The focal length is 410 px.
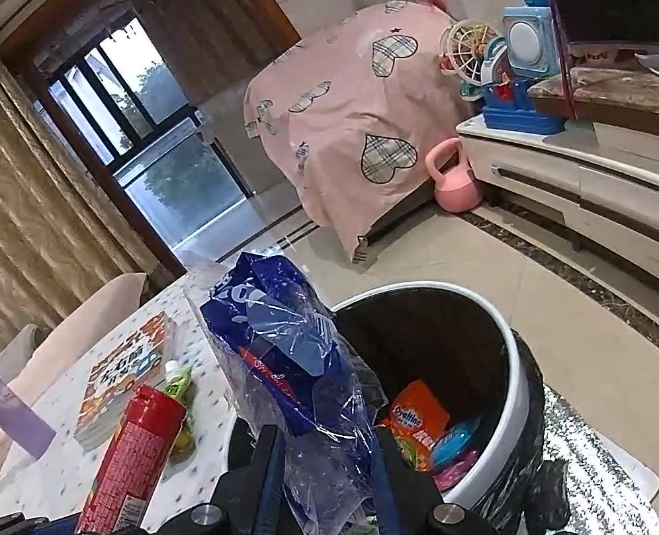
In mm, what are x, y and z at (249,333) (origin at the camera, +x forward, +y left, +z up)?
(128, 26, -21)

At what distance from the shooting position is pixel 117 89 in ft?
10.62

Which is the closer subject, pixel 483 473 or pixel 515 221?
pixel 483 473

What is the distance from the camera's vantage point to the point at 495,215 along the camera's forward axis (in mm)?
1344

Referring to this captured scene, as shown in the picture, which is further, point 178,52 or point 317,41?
point 178,52

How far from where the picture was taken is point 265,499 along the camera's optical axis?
83 millimetres

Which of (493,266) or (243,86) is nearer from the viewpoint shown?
(493,266)

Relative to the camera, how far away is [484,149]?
3.915 ft

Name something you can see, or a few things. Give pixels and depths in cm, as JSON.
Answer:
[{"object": "bin", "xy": [512, 408], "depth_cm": 16.8}, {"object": "crumpled blue plastic bag", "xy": [294, 369], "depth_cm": 12.2}, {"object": "tube", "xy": [128, 461], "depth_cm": 15.2}]

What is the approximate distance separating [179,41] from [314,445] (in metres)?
3.88

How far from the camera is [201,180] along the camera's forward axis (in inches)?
146.79

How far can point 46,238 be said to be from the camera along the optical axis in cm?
208.0

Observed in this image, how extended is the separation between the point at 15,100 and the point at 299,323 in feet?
8.63

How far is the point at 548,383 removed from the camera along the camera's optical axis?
724 millimetres

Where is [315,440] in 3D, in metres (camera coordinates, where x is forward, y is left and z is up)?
(0.115, 0.004, -0.052)

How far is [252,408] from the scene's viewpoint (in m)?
0.12

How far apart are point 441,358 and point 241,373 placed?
0.22 m

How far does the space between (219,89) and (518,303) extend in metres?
3.27
